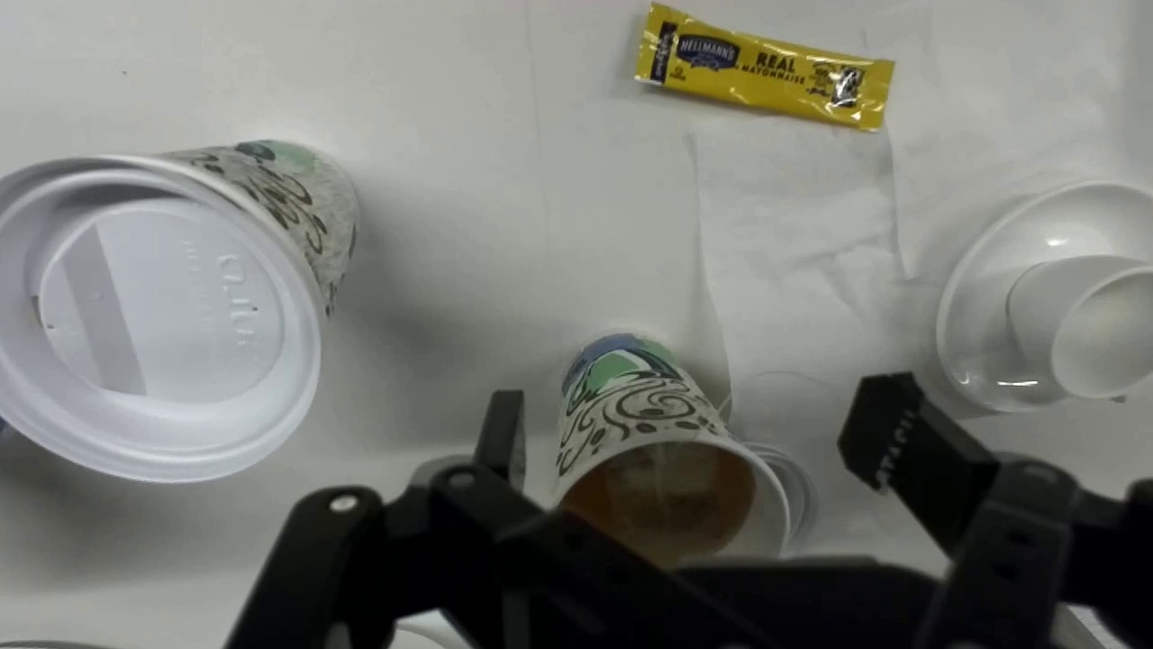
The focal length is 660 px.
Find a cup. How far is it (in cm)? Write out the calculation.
Location: (1078, 296)
Opposite edges: (1080, 257), (1080, 396)
Size in pixels = 396 - 257 = 139 px
Physical size ≈ 6.2 cm
Distance from the camera = focal length · physical size / size in pixels = 660 · 6.2 / 139 = 29.4 cm
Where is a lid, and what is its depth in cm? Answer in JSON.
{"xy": [162, 318], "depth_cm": 18.7}
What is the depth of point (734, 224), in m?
0.304
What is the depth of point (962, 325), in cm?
31.9
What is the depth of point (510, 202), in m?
0.294
